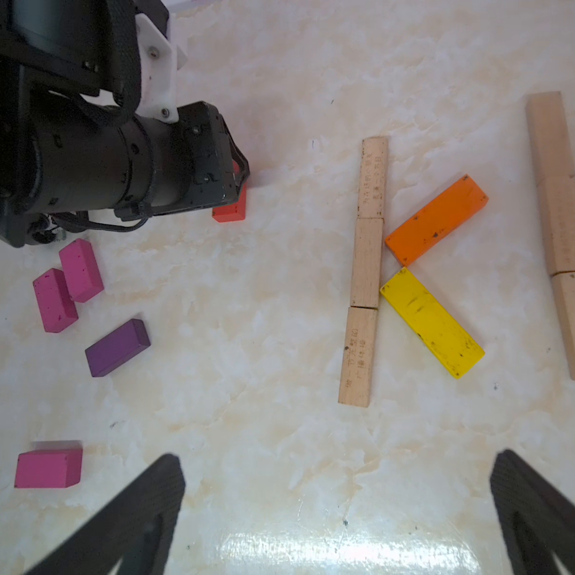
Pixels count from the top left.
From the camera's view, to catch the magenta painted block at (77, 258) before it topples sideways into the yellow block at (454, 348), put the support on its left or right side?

right

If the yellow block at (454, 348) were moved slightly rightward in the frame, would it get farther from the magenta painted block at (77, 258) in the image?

yes

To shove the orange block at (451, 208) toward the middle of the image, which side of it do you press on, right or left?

right

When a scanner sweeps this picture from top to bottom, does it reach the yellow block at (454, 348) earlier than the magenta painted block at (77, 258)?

no

